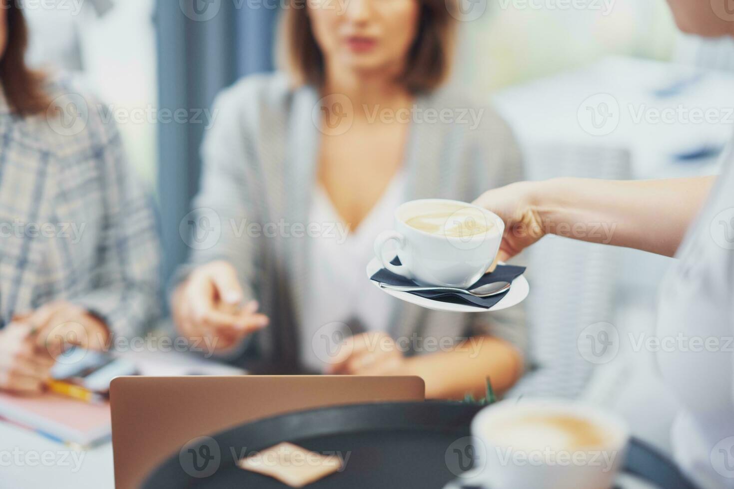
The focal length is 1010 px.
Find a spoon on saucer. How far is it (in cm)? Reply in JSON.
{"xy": [470, 292], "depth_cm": 90.6}
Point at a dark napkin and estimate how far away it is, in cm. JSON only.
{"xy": [455, 296], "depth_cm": 90.4}
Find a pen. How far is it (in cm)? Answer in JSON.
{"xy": [74, 391], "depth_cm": 114.0}
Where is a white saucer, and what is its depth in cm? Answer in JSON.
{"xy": [449, 306], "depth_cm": 88.8}
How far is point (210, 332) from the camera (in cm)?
146.3
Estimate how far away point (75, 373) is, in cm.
117.1
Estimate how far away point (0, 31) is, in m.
1.485
